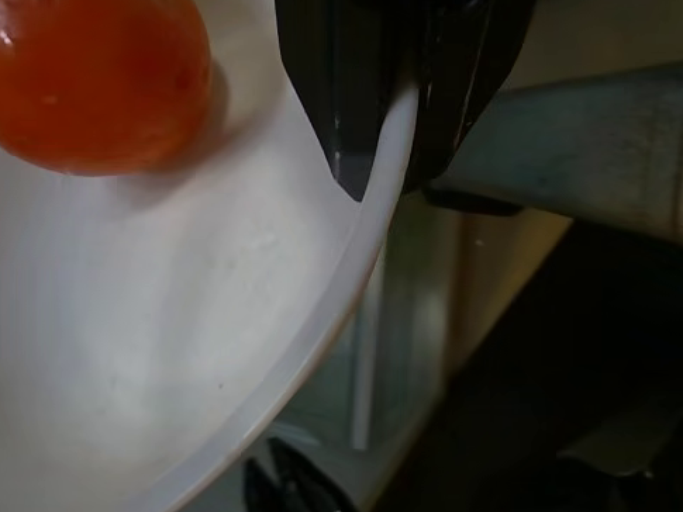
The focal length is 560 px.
### farther from camera: the spot at x=296, y=82 or the spot at x=171, y=11? Answer in a sentence.
Between the spot at x=296, y=82 and the spot at x=171, y=11, the greater distance from the camera belongs to the spot at x=171, y=11.

### farther from camera: the spot at x=169, y=393 or the spot at x=17, y=270? Answer in a sentence.
Between the spot at x=169, y=393 and the spot at x=17, y=270, the greater distance from the camera belongs to the spot at x=17, y=270.

### From the spot at x=80, y=172, how far is the spot at x=17, y=270? [cm] Answer in a sentence.
Taking depth into account, the spot at x=80, y=172 and the spot at x=17, y=270 are 5.2 centimetres apart.

### The spot at x=80, y=172: less than 27 centimetres from camera? Write 1 for yes and 0 for no.
1

### I'm wondering how far the spot at x=171, y=11 is from the spot at x=169, y=393. [cm] Answer in a sentence.
In the real scene, the spot at x=169, y=393 and the spot at x=171, y=11 are separated by 8.4 centimetres, point to point.

